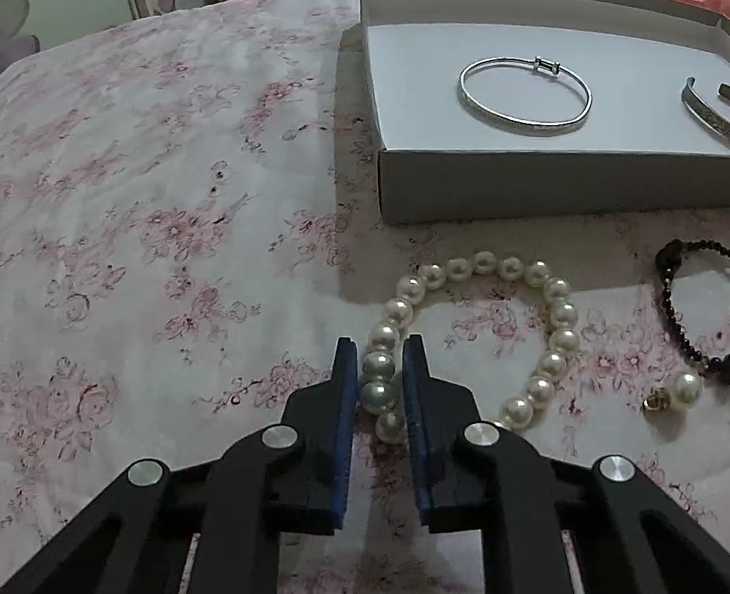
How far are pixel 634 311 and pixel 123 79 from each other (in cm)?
32.7

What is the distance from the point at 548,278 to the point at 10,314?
21.8 cm

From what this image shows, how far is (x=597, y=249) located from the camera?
150 millimetres

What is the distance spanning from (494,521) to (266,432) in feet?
0.146

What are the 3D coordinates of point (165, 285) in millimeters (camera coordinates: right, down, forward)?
(-74, -3, 151)

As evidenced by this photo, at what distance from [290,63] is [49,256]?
17.3 cm

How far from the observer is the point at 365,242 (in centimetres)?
15.7

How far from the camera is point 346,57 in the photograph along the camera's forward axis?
9.14 inches

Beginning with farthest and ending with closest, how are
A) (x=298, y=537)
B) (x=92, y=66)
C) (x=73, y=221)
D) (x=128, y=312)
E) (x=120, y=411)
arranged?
1. (x=92, y=66)
2. (x=73, y=221)
3. (x=128, y=312)
4. (x=120, y=411)
5. (x=298, y=537)

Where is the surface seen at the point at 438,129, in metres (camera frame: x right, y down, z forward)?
(0.033, -0.076, 0.189)

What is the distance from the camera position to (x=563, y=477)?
0.228 feet

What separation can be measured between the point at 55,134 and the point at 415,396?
0.895ft

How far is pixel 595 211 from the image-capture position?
15.5 centimetres

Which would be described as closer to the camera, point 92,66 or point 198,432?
point 198,432

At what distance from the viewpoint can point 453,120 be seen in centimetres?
19.2

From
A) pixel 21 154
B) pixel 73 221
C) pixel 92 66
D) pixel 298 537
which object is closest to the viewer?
pixel 298 537

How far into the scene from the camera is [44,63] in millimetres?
298

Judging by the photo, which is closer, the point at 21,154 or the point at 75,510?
the point at 75,510

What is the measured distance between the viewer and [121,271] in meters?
0.156

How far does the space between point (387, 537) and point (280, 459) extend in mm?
50

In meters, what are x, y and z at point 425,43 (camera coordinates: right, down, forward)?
(0.037, -0.154, 0.236)

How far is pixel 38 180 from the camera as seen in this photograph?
194 millimetres

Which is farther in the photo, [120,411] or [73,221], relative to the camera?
[73,221]
